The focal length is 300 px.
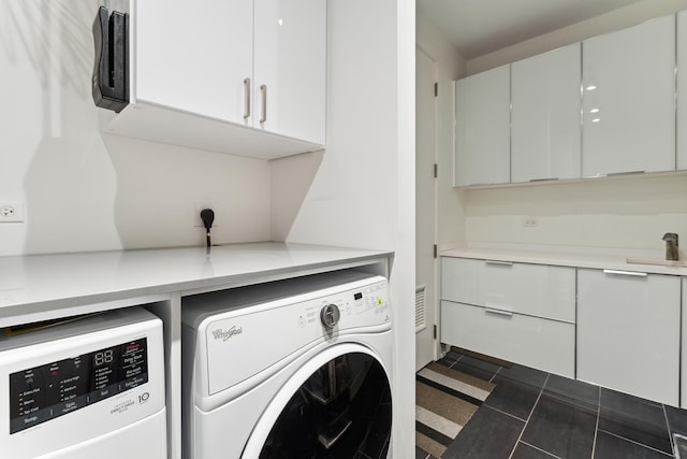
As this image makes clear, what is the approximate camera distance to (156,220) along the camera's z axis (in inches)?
50.3

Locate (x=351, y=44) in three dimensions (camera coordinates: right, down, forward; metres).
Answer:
(0.03, -0.78, 1.29)

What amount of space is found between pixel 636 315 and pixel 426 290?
3.94ft

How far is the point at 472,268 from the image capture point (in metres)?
2.30

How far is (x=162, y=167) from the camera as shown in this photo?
129 cm

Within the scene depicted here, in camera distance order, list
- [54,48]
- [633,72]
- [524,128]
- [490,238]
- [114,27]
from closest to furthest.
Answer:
[114,27], [54,48], [633,72], [524,128], [490,238]

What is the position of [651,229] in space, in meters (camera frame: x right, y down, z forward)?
(2.10, 0.00, 2.07)

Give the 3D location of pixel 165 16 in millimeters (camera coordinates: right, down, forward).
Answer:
(-512, -612, 874)

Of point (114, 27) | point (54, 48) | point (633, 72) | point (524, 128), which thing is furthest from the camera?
point (524, 128)

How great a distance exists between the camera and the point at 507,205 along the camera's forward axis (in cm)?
267

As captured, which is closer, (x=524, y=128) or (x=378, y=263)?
(x=378, y=263)

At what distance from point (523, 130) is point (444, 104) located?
649 millimetres

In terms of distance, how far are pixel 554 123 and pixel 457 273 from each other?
1.28 m

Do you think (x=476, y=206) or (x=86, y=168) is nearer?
(x=86, y=168)

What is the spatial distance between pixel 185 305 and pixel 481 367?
7.66ft

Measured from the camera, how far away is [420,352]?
7.59 ft

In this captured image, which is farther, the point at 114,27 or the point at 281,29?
the point at 281,29

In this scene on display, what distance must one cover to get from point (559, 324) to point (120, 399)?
2.28 m

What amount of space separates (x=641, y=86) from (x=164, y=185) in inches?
108

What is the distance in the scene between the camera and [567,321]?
75.0 inches

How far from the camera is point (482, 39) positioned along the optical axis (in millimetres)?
2570

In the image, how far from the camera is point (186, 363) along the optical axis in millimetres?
640

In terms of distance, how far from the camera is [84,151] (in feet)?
3.65
